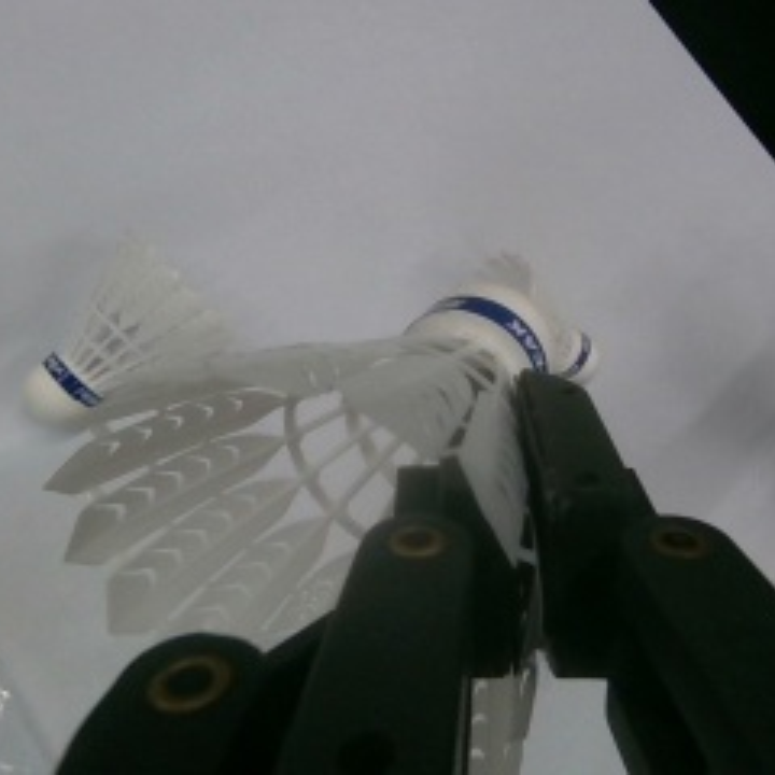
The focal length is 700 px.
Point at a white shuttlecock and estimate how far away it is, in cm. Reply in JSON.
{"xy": [140, 347], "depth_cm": 27.2}
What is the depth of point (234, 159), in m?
0.355
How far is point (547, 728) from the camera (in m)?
0.324
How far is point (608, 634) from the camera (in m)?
0.078
